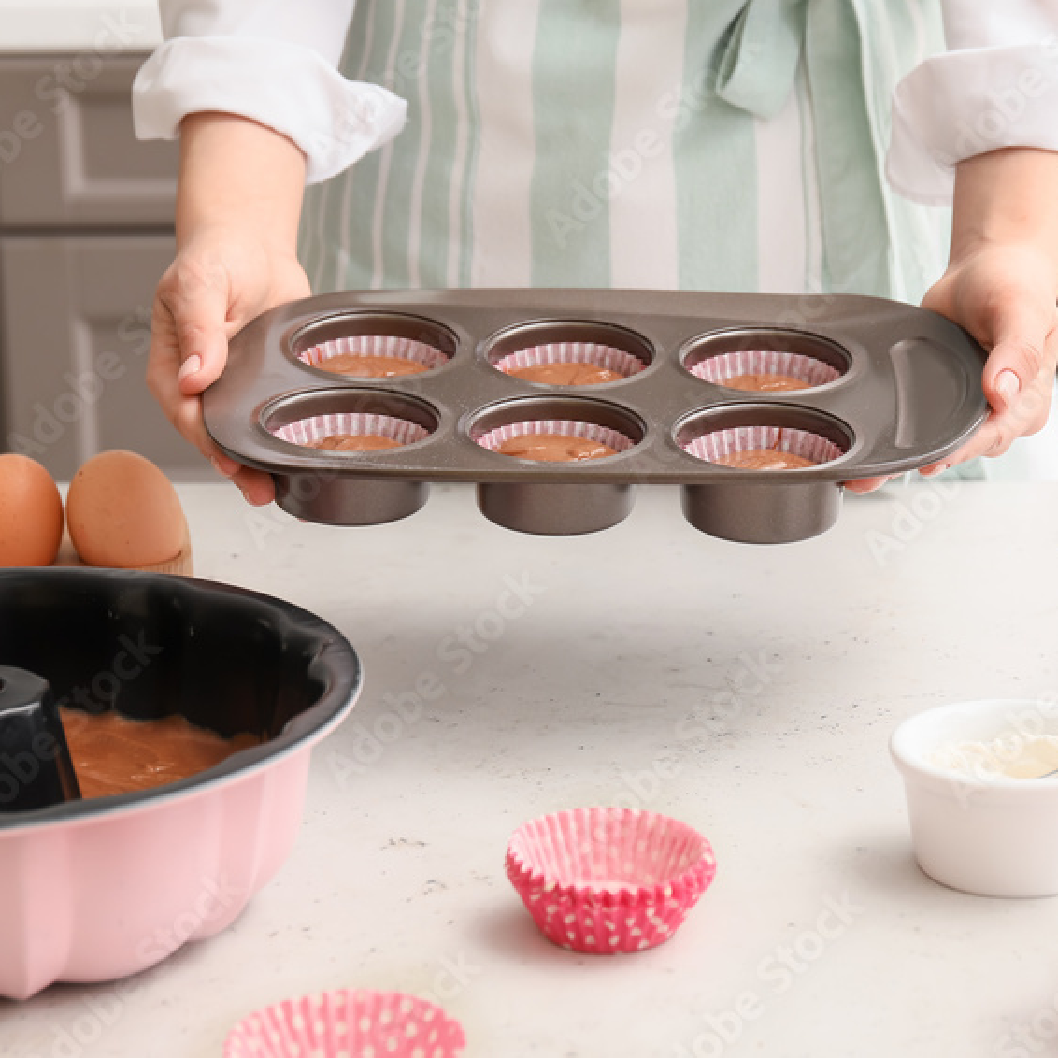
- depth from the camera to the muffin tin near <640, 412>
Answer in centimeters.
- 108.4 centimeters
